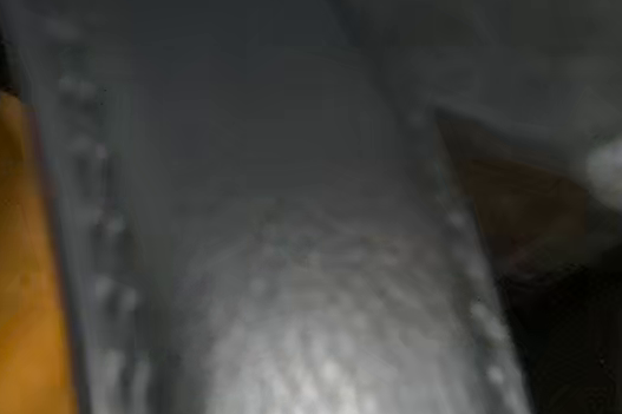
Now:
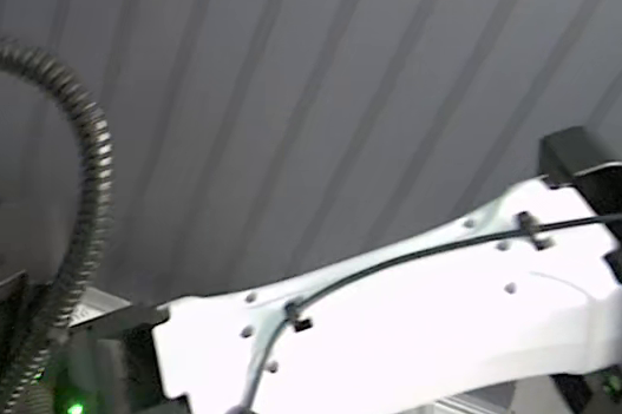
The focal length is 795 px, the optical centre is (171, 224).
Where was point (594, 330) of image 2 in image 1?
out of view
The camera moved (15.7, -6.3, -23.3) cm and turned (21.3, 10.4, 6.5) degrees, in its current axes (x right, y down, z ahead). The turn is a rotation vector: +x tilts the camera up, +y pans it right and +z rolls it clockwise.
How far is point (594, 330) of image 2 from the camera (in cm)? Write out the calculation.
In image 1: out of view, so can't triangulate
Depth by eye ≈ 29.3 cm
